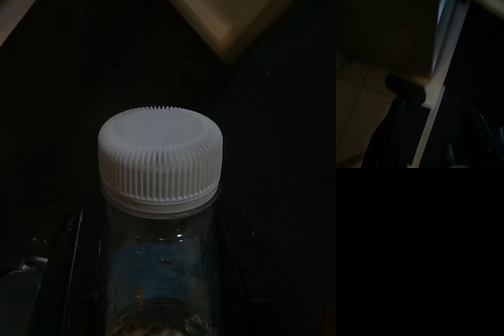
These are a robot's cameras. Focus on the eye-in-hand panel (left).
**Find the depth of the ribbed white cap @ (162, 157).**
2.7 in

**How wide is the ribbed white cap @ (162, 157), for grasping purposes?**
1.1 in

